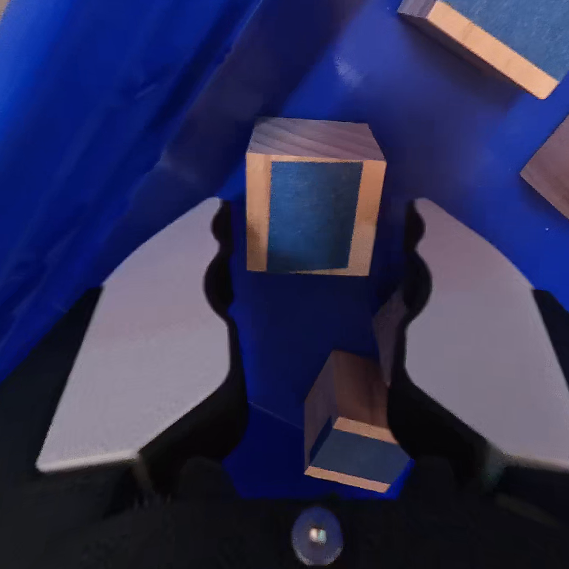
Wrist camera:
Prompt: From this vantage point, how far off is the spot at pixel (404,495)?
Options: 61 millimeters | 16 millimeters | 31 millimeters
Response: 61 millimeters

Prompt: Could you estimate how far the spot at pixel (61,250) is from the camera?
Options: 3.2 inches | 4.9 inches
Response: 4.9 inches

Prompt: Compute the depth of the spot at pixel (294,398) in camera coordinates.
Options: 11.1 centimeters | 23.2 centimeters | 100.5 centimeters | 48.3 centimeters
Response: 23.2 centimeters

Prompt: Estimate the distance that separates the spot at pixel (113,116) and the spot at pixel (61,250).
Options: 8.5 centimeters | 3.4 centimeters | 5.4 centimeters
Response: 5.4 centimeters

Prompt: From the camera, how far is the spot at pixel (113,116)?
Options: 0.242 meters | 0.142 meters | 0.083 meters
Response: 0.083 meters

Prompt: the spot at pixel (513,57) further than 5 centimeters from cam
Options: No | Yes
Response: Yes

